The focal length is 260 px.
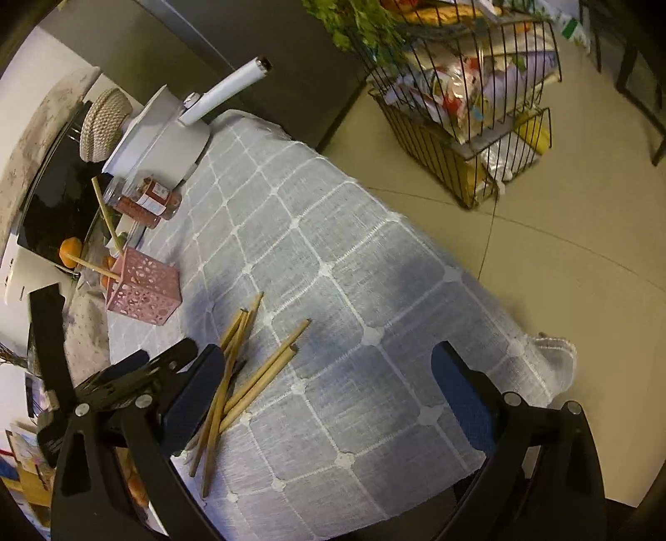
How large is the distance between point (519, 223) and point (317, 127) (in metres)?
0.628

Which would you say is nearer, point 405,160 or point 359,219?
point 359,219

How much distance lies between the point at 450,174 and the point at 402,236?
12.54 inches

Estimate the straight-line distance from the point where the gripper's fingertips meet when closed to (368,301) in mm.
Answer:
71

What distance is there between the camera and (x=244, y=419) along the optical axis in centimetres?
20.8

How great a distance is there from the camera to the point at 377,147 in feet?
2.208

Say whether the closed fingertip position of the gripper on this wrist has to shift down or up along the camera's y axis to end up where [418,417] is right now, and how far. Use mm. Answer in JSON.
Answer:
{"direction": "down", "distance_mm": 59}

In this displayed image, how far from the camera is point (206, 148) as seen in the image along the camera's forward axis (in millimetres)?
466

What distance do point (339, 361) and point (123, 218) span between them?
22.46 inches

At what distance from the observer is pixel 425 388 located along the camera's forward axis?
0.496 feet

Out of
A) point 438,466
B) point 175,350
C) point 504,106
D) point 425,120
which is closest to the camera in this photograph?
point 438,466

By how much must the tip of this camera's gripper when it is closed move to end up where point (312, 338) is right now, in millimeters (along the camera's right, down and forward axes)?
(-14, 15, 75)

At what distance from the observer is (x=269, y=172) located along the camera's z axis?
1.047 ft

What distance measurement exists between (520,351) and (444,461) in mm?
89

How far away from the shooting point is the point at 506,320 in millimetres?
142

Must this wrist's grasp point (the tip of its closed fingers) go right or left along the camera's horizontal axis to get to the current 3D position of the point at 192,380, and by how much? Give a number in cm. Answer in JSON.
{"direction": "left", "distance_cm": 5.0}

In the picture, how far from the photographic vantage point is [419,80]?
10.28 inches

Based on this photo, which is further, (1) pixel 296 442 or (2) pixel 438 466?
(1) pixel 296 442

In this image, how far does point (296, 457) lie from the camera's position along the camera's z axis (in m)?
0.172

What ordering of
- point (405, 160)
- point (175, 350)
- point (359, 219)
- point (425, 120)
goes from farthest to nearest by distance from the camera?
1. point (405, 160)
2. point (425, 120)
3. point (359, 219)
4. point (175, 350)

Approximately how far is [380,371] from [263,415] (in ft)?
0.377

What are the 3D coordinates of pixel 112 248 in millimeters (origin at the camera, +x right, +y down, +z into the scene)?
(-519, -65, 451)

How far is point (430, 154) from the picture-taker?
1.420ft

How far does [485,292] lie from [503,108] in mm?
316

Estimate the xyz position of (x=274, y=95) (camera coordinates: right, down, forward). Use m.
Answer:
(-0.141, -0.470, 0.538)

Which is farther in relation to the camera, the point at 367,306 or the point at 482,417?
the point at 367,306

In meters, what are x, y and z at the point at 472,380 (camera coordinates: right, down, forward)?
(0.049, 0.036, 0.072)
